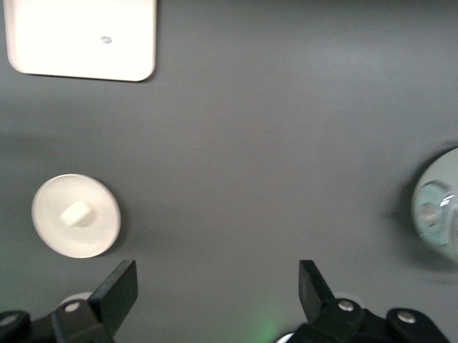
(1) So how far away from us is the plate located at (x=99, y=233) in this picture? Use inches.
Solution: 25.0 in.
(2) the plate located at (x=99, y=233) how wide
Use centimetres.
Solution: 20.6 cm.
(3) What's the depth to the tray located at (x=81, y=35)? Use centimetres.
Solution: 57.0 cm.
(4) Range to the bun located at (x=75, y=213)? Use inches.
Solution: 23.7 in.
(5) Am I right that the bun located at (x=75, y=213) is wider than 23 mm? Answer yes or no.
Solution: Yes.
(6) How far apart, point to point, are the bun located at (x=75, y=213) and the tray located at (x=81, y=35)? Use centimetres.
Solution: 37.8 cm.
